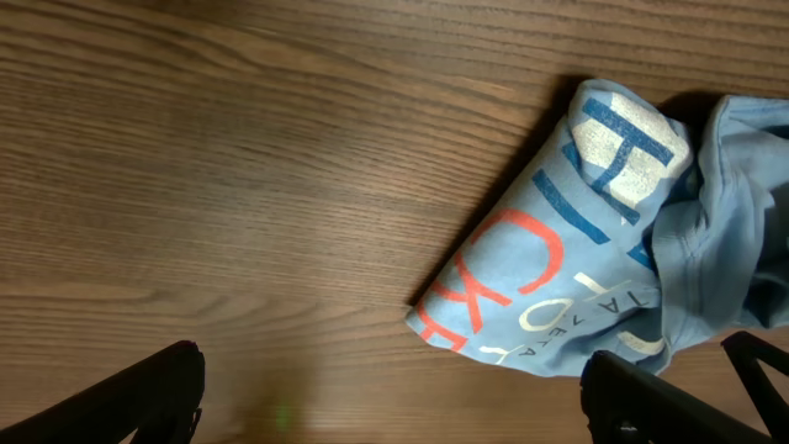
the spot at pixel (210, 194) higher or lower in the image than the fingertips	higher
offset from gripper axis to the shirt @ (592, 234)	103 mm to the right; 24 mm down
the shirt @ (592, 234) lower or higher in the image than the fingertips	higher
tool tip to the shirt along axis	112 mm
